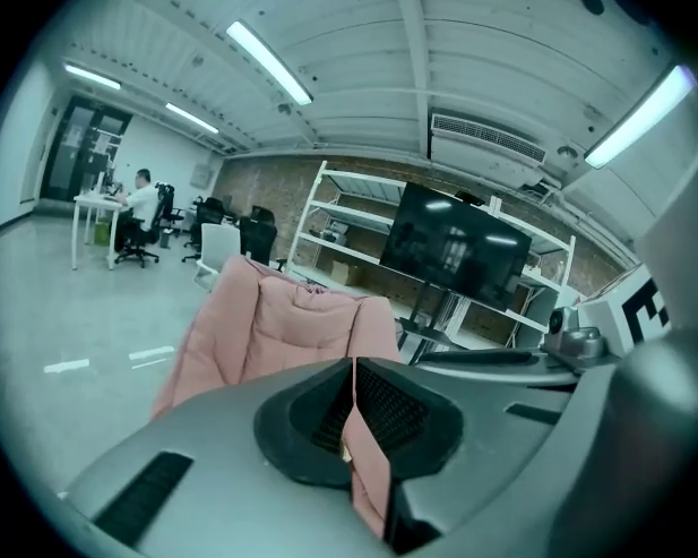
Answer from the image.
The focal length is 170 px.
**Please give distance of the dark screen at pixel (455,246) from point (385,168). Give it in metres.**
1.80 m.

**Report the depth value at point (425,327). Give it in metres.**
1.37 m.

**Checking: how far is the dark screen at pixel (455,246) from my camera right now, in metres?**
1.19 m.

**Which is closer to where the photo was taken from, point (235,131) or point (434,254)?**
Point (434,254).

